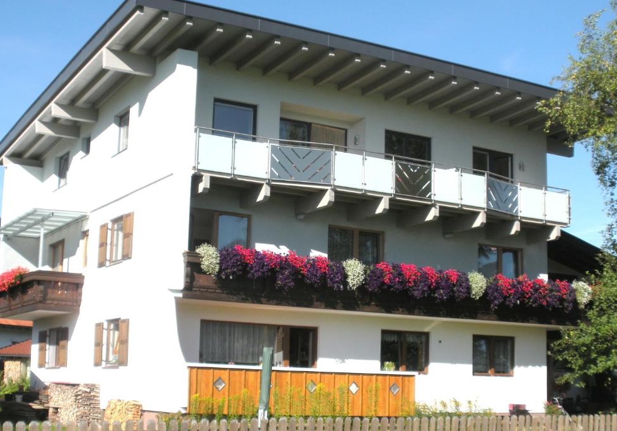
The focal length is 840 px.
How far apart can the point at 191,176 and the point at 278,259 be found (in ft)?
9.39

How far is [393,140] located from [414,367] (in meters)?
6.49

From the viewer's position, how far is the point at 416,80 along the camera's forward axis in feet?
76.9

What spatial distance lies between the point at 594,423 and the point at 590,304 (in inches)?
420

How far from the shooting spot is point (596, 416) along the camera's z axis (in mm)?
15160

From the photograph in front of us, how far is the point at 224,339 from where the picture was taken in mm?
20969

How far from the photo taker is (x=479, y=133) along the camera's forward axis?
26.2 meters

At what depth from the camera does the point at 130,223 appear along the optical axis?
22.5 m

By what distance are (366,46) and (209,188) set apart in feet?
18.4

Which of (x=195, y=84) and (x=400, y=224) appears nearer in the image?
(x=195, y=84)

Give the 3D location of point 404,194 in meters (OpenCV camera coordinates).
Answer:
(2.58, -0.56, 22.53)

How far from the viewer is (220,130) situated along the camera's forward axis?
20887 millimetres

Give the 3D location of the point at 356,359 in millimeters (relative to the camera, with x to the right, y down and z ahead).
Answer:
(1273, 3829, 22413)

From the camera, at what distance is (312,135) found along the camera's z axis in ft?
77.3

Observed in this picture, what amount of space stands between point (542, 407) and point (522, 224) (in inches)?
219

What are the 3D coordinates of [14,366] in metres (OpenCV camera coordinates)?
(-14.47, 7.42, 41.35)

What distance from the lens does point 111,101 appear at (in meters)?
25.1

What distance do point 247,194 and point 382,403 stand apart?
6.20 m

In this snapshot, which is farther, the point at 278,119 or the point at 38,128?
the point at 38,128

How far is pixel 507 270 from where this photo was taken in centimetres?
2629
